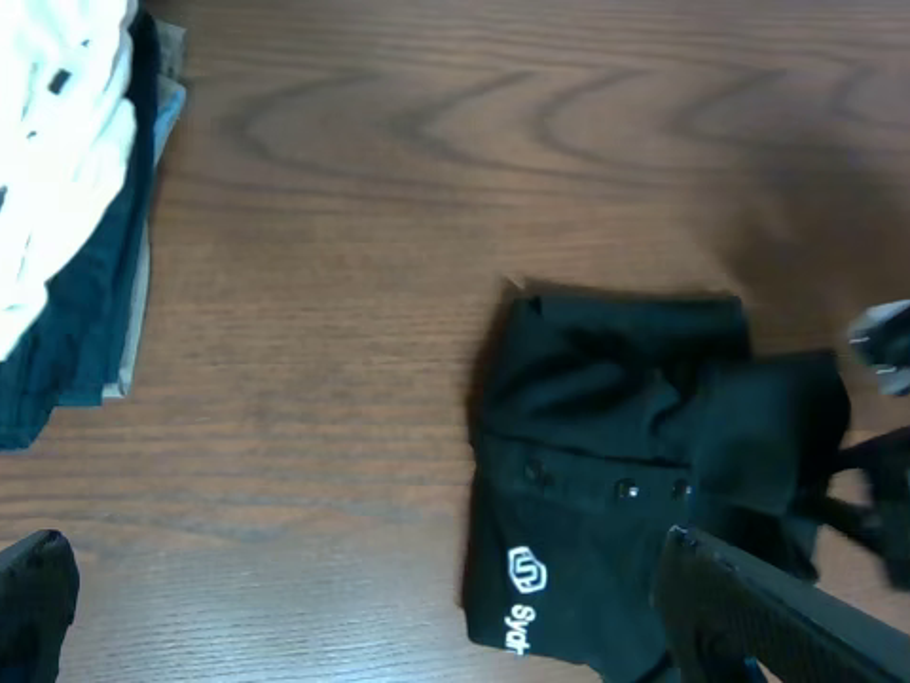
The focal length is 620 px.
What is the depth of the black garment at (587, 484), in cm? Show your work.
Physical size ~ 17.9 cm
Edge pixels: (477, 478), (793, 496)
Apparent size = sqrt((793 - 477)**2 + (496 - 478)**2) = 317 px
Distance from the camera = focal length * physical size / apparent size = 620 * 17.9 / 317 = 35.0 cm
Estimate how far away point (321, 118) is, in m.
0.401
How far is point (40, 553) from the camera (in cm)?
8.5
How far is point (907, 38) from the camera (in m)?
0.482
